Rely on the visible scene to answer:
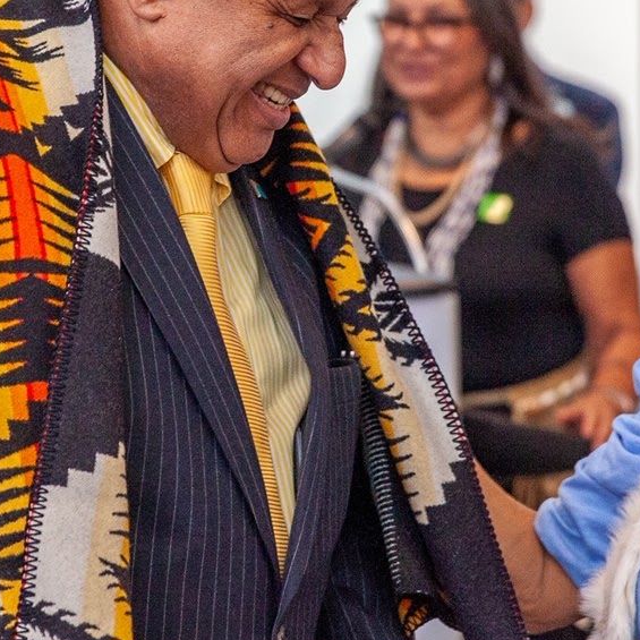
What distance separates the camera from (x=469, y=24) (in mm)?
4192

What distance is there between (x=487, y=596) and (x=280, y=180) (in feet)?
1.72

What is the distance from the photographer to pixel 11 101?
1.74 meters

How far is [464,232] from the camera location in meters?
4.01

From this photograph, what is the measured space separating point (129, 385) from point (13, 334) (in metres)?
0.14

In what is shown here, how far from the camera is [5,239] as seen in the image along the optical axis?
1691 mm

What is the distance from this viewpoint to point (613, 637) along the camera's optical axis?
2.03 metres

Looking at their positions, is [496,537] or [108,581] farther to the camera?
[496,537]

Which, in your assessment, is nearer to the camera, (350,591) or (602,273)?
(350,591)

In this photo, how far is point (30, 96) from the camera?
175 centimetres

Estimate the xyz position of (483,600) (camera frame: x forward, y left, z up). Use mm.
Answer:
(2032, -183, -314)

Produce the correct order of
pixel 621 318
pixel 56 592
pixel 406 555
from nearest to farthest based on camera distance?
pixel 56 592 → pixel 406 555 → pixel 621 318

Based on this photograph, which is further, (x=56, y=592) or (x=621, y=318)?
(x=621, y=318)

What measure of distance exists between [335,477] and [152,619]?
0.88 feet

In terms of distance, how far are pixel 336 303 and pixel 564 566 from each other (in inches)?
18.2

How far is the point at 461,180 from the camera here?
410cm

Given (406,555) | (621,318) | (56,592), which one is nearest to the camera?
(56,592)

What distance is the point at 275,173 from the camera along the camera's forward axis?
2.07 meters

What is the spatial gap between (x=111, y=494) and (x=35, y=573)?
0.10 metres

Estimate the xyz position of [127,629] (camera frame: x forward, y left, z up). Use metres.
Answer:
(1.66, 0.17, -0.28)

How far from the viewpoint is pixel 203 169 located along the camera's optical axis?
6.30 ft

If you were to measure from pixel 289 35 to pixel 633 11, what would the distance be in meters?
4.91

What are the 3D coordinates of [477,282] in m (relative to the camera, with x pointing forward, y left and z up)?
(3.93, -0.34, 0.08)
